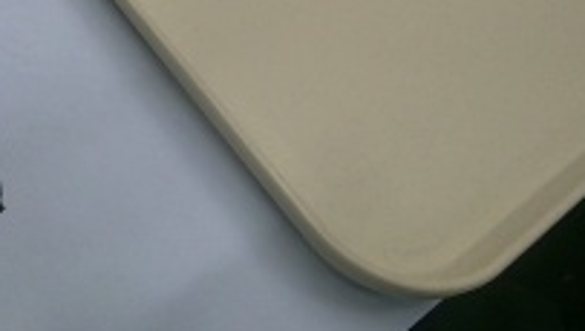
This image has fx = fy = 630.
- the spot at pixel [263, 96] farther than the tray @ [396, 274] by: 32 mm
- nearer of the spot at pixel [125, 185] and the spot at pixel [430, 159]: the spot at pixel [125, 185]
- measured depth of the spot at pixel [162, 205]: 167 mm
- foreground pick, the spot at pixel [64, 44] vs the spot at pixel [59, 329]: the spot at pixel [59, 329]
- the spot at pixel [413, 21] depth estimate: 228 mm
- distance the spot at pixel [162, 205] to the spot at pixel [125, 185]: 12 mm
